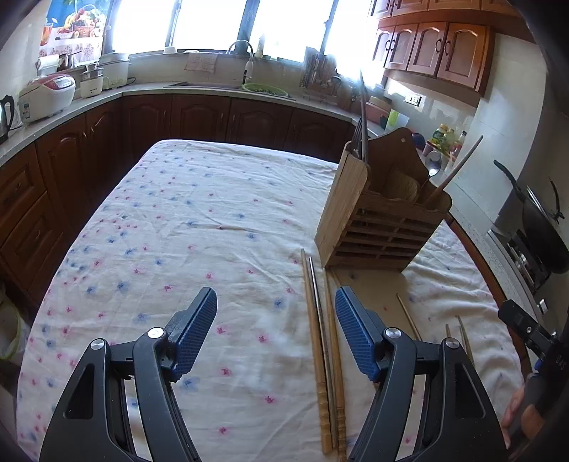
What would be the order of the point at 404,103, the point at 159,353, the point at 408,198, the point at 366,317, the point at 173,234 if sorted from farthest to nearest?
1. the point at 404,103
2. the point at 173,234
3. the point at 408,198
4. the point at 366,317
5. the point at 159,353

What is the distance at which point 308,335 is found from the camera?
7.65 inches

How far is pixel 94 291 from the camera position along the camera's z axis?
0.17 m

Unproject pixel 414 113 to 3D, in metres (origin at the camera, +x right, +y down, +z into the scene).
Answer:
(1.035, -0.885, 1.203)

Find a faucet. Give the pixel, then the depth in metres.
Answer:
[245, 71], 1.226 metres

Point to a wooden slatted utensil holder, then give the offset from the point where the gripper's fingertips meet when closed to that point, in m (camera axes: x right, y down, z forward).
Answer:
(377, 227), offset (0.115, -0.041, 0.094)

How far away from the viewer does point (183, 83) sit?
46.55 inches

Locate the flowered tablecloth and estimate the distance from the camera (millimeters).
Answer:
(199,227), 271 millimeters

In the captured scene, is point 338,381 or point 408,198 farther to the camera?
point 408,198

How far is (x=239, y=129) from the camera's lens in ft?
3.77

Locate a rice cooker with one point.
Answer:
[46, 96]

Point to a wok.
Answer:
(541, 227)

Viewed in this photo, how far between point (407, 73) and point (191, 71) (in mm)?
1546

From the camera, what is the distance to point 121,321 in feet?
0.51

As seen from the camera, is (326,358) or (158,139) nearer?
(326,358)

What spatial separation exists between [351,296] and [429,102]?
1679 millimetres

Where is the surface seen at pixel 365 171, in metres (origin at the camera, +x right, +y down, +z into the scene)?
(0.083, -0.057, 0.184)

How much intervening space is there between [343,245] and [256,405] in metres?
0.19

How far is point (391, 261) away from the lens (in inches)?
10.60

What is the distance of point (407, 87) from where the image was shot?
4.058 feet

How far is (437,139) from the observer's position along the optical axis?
93.7 cm

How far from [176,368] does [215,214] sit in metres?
0.25
